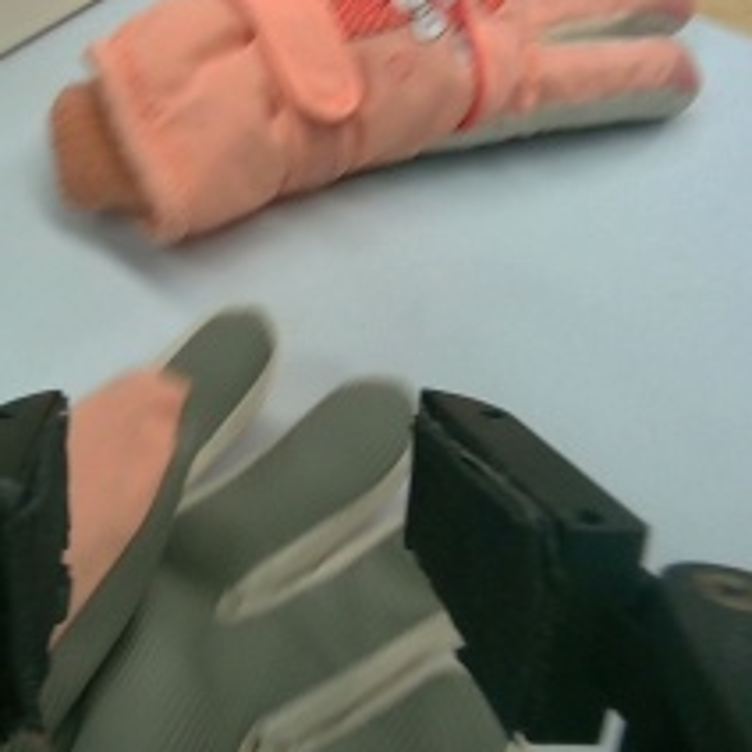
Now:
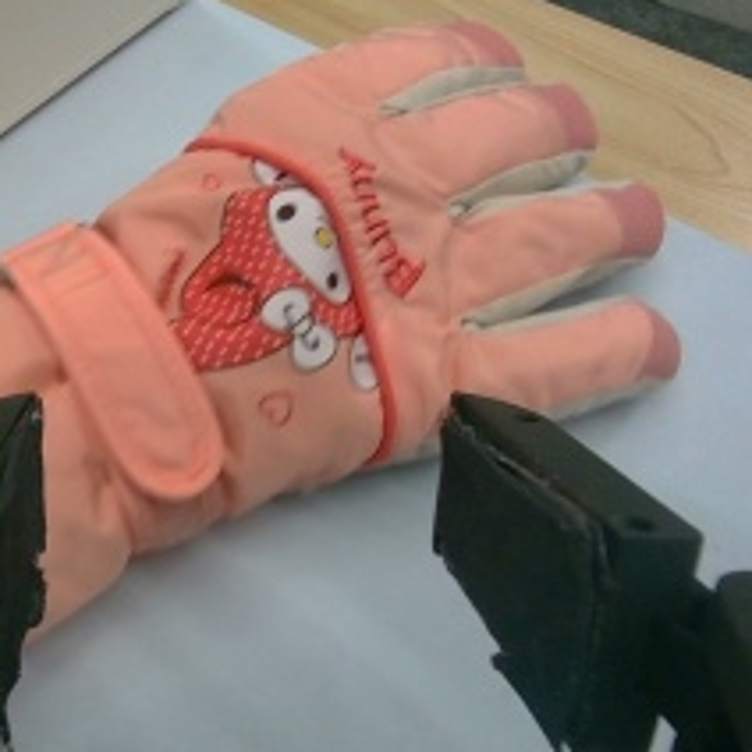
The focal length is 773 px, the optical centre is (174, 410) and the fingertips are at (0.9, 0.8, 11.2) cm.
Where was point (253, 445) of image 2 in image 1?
[380, 92]
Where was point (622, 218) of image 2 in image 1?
out of view
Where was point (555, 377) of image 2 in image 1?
[602, 74]
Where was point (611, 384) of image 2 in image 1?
[644, 85]
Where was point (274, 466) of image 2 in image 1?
[394, 111]
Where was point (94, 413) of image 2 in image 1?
[273, 56]
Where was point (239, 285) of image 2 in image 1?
out of view
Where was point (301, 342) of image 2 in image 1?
[419, 22]
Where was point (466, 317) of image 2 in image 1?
[538, 33]
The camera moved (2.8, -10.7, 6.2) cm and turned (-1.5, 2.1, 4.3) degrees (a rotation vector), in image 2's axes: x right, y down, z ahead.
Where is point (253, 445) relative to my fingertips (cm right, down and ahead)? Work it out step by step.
Same point in image 1: (380, 92)
Lens distortion: small
Corrected for the turn = (380, 92) rotated by (1.5, -2.1, -4.3) degrees = (327, 57)
Parallax in y = 57 - 445 = -388 px
Pixels from centre = 57 - 410 = -353 px
Depth = (focal length * move down - pixels from centre * move ahead) / parallax = (773 * (-10.7) - (-353) * 6.2) / (-388) = (-8271.1 - (-2188.6)) / (-388) = -6082.5 / (-388) = 15.7 cm
Right of the camera = (x - centre x) * depth / focal length = (253 - 174) * 15.7 / 773 = 1.6 cm
Down from the camera = (y - centre y) * depth / focal length = (445 - 410) * 15.7 / 773 = 0.7 cm
From the fingertips = (right, down, depth) - fingertips = (1.6, 0.7, 15.7) - (0.9, 0.8, 11.2) = (0.7, -0.1, 4.5) cm
Between the fingers? no
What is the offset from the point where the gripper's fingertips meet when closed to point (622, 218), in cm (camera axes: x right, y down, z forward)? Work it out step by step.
Same point in image 1: out of view, so can't triangulate
Estimated depth ≈ 18.4 cm
Right of the camera = (x - centre x) * depth / focal length = (622 - 174) * 18.4 / 773 = 10.7 cm
Down from the camera = (y - centre y) * depth / focal length = (218 - 410) * 18.4 / 773 = -4.6 cm
From the fingertips = (right, down, depth) - fingertips = (10.7, -4.6, 18.4) - (0.9, 0.8, 11.2) = (9.8, -5.4, 7.2) cm
Between the fingers? no
